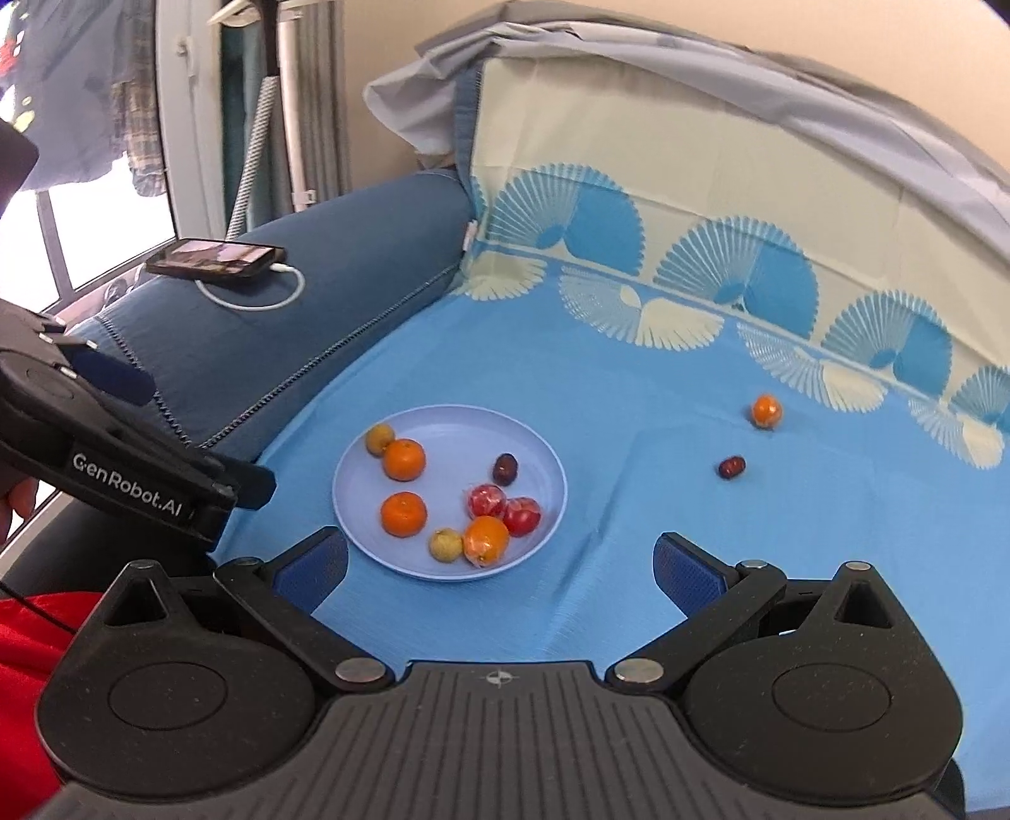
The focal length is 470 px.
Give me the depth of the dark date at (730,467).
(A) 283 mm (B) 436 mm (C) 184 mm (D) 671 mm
B
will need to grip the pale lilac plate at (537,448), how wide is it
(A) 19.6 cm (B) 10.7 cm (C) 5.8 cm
A
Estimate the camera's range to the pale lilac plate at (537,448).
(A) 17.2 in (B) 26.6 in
A
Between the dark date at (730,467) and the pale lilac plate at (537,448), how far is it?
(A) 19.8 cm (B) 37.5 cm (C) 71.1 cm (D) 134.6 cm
A
